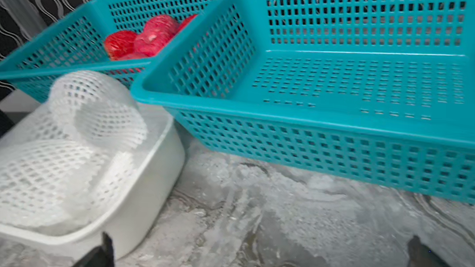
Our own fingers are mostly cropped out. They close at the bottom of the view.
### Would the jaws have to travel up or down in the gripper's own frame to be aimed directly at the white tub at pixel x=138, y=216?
down

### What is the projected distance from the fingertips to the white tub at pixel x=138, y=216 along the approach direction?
roughly 13.2 centimetres

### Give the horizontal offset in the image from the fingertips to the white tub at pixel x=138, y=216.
left 11.5 centimetres

